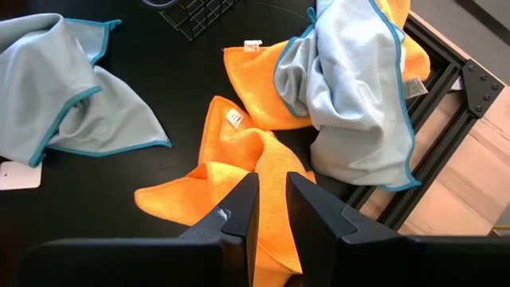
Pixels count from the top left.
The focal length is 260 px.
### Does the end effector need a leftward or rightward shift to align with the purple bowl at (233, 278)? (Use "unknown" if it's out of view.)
unknown

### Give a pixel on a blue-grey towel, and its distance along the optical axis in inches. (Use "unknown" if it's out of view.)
(358, 96), 10.3 inches

